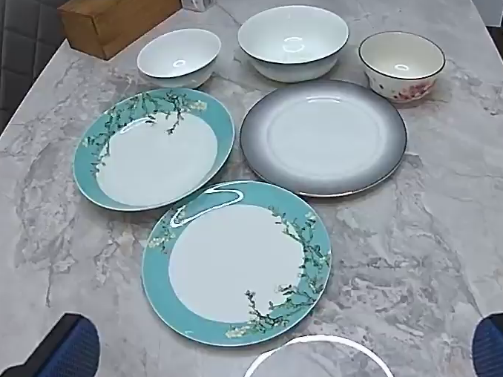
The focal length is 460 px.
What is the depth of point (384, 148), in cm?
65.4
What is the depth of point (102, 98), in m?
0.81
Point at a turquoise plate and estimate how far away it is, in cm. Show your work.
Position in the image: (239, 260)
Edges: (157, 314), (317, 216)
Size in the image = √((317 - 157)² + (314 - 216)²) = 188 px
Real size ≈ 23.0 cm
Distance from the camera = focal length · real size / size in the image = 460 · 23.0 / 188 = 56.3 cm
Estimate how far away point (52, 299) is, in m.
0.56
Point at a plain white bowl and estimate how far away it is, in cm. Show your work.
Position in the image: (292, 42)
Edges: (239, 43), (345, 43)
Size in the image = 345 - 239 = 106 px
Real size ≈ 19.8 cm
Distance from the camera = focal length · real size / size in the image = 460 · 19.8 / 106 = 85.9 cm
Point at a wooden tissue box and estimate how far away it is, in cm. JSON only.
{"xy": [99, 26], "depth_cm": 82.7}
